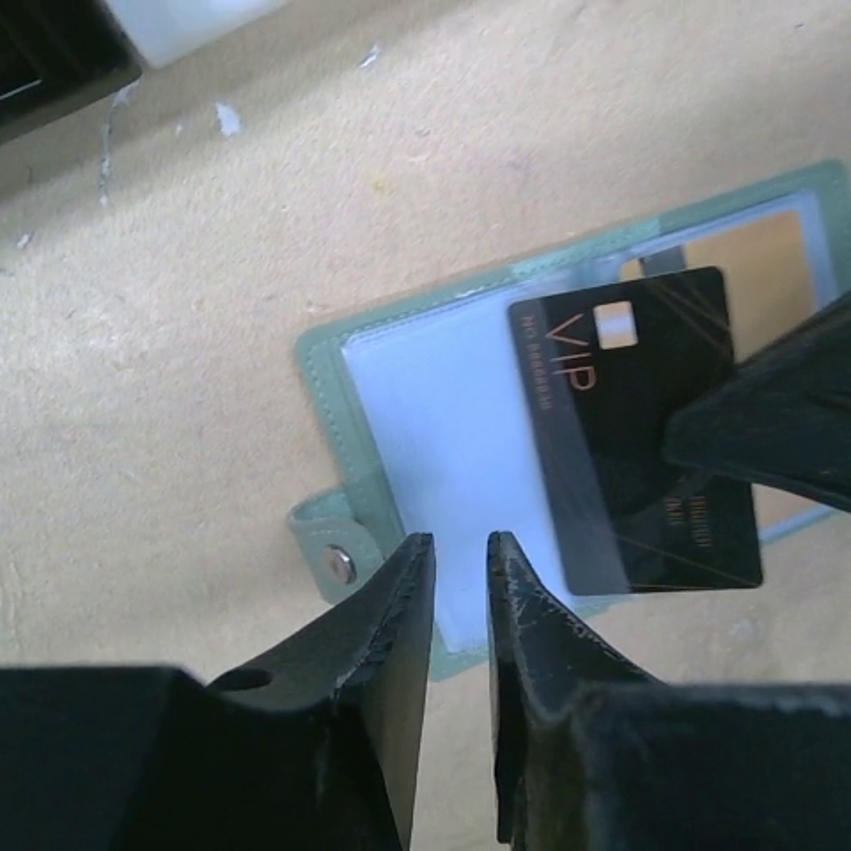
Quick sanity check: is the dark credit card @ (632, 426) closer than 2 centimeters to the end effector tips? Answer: no
